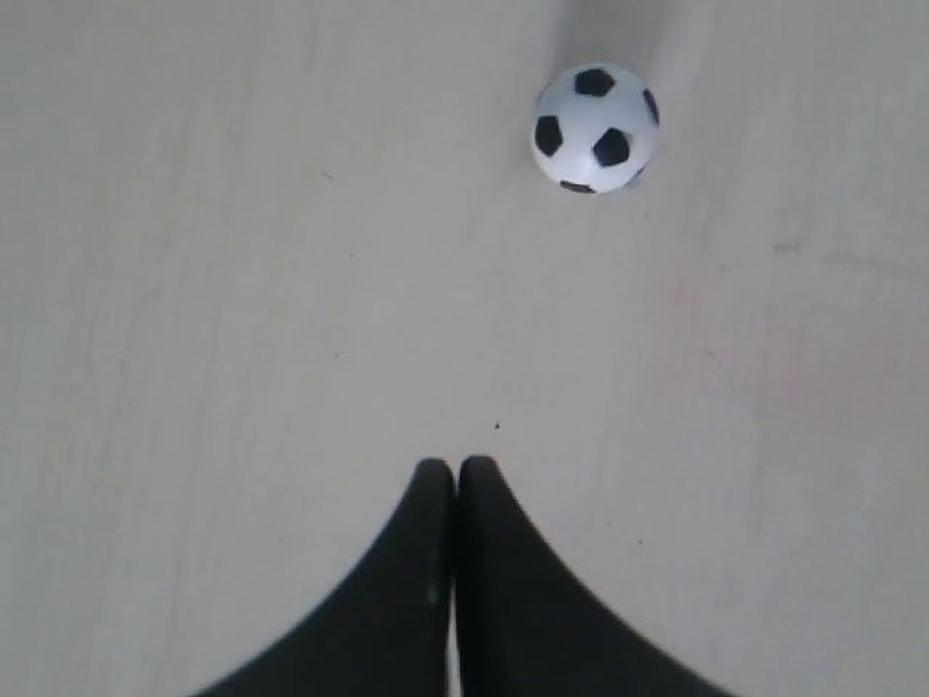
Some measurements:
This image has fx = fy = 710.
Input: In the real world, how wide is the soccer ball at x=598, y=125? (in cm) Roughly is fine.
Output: around 3 cm
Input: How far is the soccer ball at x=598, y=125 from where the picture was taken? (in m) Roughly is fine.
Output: around 0.18 m
